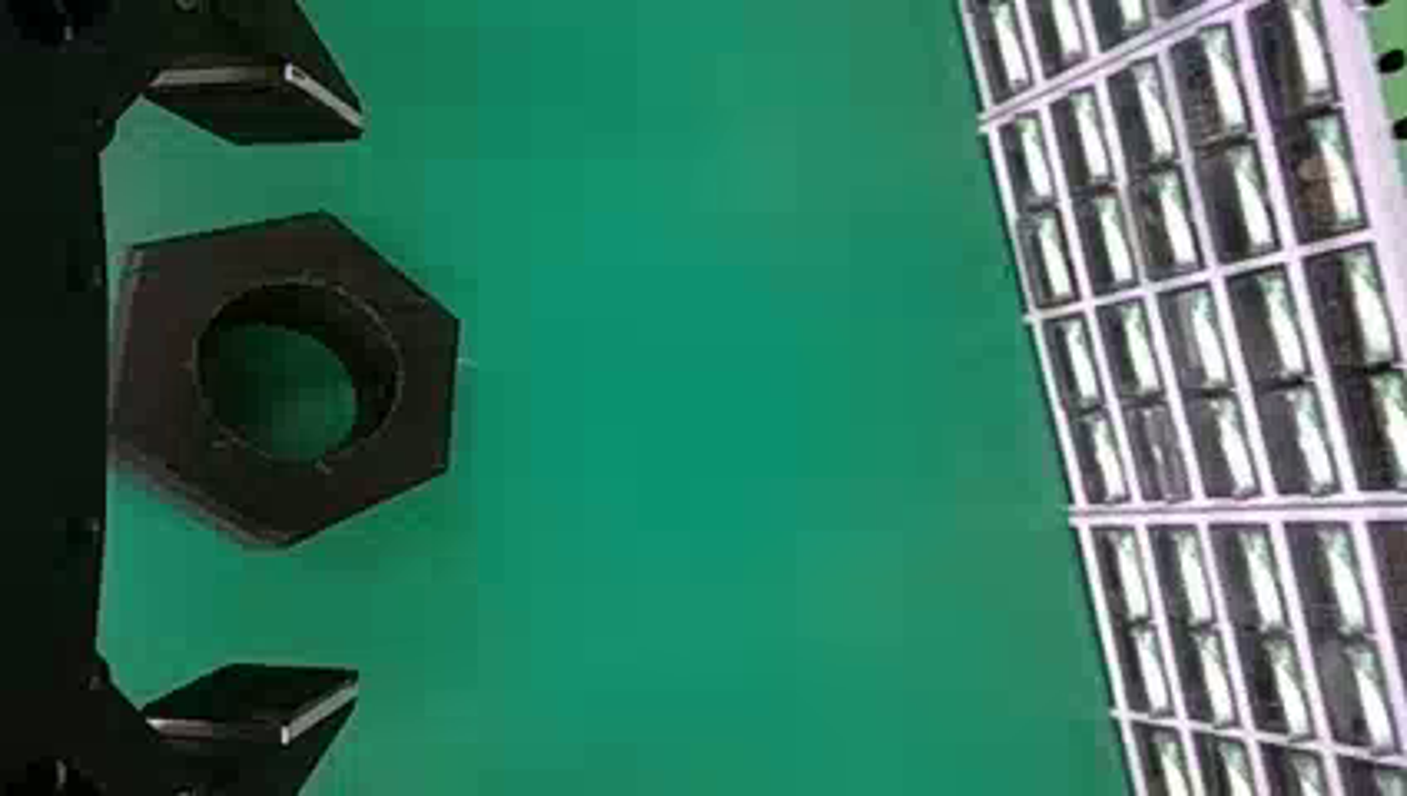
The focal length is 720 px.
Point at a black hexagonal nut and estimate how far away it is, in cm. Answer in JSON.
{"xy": [290, 273], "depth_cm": 20.1}
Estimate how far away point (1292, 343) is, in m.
0.458
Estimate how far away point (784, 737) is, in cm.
35.7
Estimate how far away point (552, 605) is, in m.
0.289
